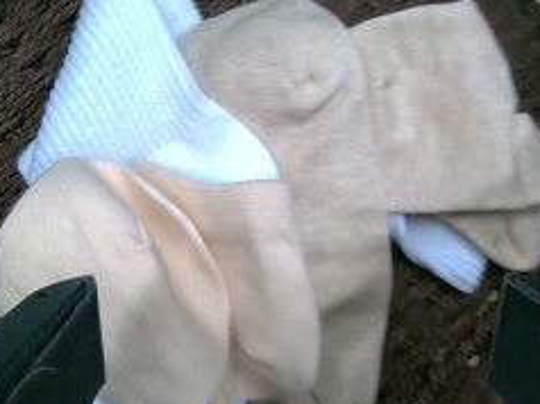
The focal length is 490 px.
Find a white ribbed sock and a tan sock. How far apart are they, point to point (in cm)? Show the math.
White ribbed sock: pixel (434, 246), depth: about 19.9 cm
Tan sock: pixel (78, 230), depth: about 14.0 cm
Gap across the image: about 12.3 cm
Depth gap = 19.9 - 14.0 = 5.9 cm
Straight-line distance = sqrt(gap across the image^2 + depth gap^2) = sqrt(12.3^2 + 5.9^2) = 13.6 cm
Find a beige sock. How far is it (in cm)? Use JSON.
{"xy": [271, 53], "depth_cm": 17.3}
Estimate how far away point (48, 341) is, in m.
0.076
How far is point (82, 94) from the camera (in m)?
0.165
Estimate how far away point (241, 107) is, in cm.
17.6
